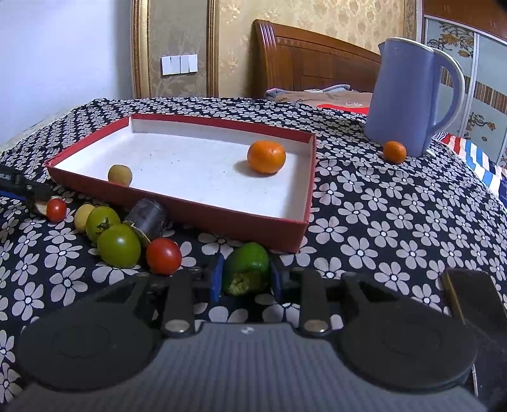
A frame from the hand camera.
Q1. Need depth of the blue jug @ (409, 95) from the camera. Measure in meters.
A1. 0.336 m

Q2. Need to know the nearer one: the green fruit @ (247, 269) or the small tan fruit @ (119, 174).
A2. the green fruit

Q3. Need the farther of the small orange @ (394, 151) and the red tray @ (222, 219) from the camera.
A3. the small orange

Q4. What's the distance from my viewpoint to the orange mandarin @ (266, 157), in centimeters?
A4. 26.1 cm

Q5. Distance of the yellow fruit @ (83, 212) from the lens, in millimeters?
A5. 187 mm

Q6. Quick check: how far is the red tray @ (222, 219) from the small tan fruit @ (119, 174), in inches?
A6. 5.3 in

